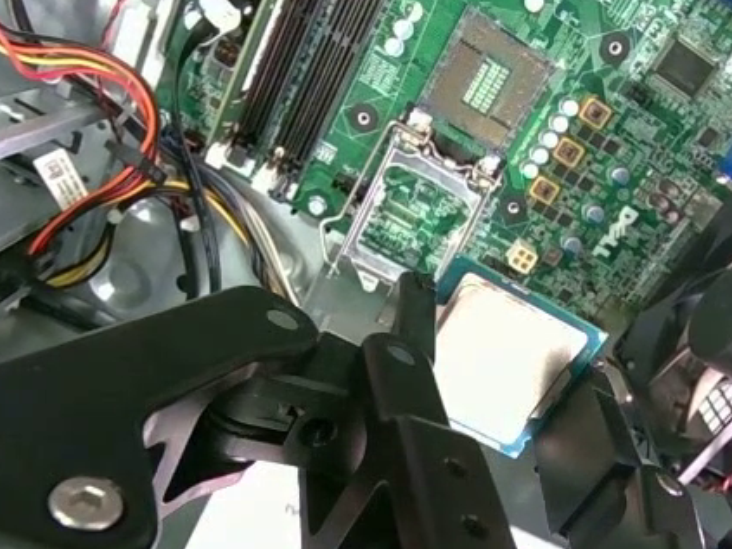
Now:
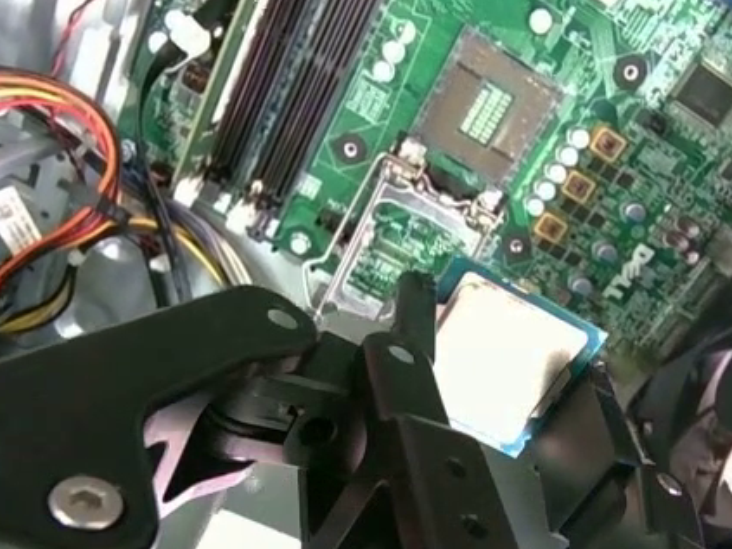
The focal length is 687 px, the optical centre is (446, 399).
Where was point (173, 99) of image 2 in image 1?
[205, 72]
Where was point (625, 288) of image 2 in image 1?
[612, 247]
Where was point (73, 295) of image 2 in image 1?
[109, 255]
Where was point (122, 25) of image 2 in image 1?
[158, 5]
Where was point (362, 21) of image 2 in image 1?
[375, 2]
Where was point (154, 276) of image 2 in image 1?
[184, 237]
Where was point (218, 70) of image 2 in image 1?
[249, 44]
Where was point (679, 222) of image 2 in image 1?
[660, 185]
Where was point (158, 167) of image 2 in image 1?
[190, 134]
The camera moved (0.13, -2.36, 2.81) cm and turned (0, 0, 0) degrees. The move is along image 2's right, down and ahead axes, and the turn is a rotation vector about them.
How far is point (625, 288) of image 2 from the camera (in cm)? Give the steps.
In image 1: (612, 247)
Lens distortion: small
Without the rotation = (612, 247) rotated by (0, 0, 0) degrees = (612, 247)
Parallax in y = 247 - 288 = -41 px
Pixels from centre = 247 - 399 = -152 px
Depth = (focal length · move down - pixels from centre · move ahead) / parallax = (687 · (-2.36) - (-152) · 2.81) / (-41) = (-1621.32 - (-427.12)) / (-41) = -1194.2 / (-41) = 29.1 cm
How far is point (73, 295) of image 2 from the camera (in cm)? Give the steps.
In image 1: (109, 255)
Lens distortion: small
Without the rotation = (109, 255) rotated by (0, 0, 0) degrees = (109, 255)
Parallax in y = 255 - 295 = -40 px
Pixels from centre = 255 - 399 = -144 px
Depth = (focal length · move down - pixels from centre · move ahead) / parallax = (687 · (-2.36) - (-144) · 2.81) / (-40) = (-1621.32 - (-404.64)) / (-40) = -1216.68 / (-40) = 30.4 cm
